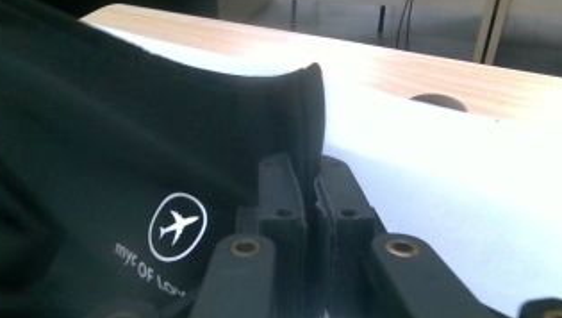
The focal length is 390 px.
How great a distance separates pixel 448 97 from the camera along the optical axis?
0.325 meters

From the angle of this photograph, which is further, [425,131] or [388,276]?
[425,131]

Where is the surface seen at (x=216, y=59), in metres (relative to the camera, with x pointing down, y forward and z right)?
(-0.098, 0.383, -0.064)

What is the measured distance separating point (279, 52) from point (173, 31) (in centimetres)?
16.6

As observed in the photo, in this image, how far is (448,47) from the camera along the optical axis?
1545mm

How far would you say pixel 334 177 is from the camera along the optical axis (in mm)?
95

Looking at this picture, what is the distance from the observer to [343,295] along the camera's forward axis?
79mm

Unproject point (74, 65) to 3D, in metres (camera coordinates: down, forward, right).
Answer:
(-0.043, 0.173, -0.094)

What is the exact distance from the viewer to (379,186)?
0.780 feet

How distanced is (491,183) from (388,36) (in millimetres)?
1572

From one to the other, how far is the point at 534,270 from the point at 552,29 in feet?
5.691

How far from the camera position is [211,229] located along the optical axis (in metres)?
0.147

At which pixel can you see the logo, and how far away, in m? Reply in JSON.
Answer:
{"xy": [179, 225], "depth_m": 0.153}

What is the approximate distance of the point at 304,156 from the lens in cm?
12.3

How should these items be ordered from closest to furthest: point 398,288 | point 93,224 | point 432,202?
1. point 398,288
2. point 93,224
3. point 432,202

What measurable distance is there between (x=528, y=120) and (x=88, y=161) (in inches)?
11.68

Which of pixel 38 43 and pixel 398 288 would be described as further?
pixel 38 43

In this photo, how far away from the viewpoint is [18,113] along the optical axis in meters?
0.181
